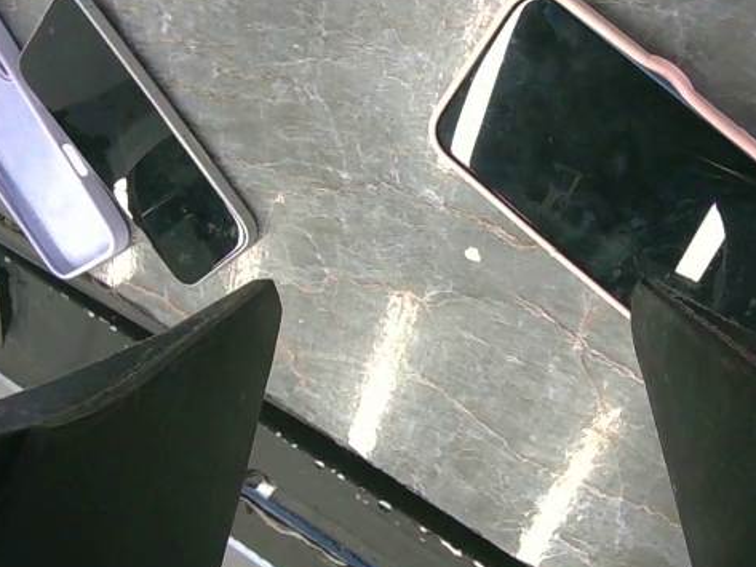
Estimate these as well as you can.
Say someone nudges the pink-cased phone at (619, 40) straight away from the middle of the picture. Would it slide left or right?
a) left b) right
b
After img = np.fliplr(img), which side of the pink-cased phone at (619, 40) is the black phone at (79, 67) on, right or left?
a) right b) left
a
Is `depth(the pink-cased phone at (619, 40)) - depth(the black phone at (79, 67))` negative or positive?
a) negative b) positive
a
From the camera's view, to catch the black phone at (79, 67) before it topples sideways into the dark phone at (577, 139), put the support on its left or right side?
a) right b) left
a
